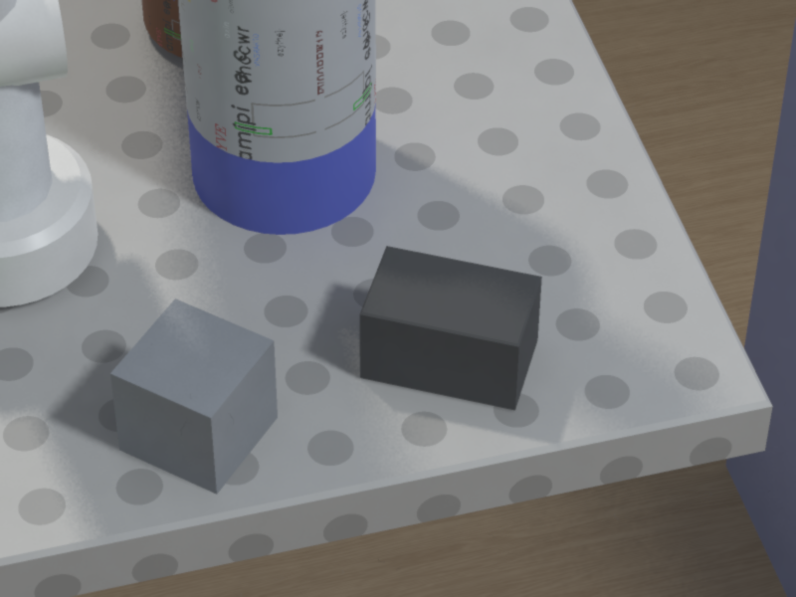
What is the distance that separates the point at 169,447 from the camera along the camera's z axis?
0.900 metres

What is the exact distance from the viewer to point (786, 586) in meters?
2.016

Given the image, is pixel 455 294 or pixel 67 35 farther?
pixel 67 35

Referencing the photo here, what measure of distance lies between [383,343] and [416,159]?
0.418ft

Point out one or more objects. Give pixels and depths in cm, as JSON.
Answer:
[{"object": "box", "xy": [450, 327], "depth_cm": 91.2}]

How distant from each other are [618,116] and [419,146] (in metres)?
0.086

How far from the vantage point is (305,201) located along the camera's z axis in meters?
0.986

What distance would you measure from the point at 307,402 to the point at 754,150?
59.41 inches

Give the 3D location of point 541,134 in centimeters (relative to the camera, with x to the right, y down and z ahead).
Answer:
(6.0, -6.9, 103.9)

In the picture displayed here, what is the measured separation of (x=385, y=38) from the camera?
3.548ft

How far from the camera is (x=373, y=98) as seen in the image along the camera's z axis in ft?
3.229

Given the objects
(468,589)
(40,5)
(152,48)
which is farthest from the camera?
(468,589)

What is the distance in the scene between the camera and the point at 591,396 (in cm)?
93.9

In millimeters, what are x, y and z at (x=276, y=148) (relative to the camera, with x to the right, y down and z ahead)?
(-47, -58, 963)

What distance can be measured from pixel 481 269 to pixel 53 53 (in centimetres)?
17.8

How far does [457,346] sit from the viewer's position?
91.6 cm

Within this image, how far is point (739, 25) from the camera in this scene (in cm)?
251.4
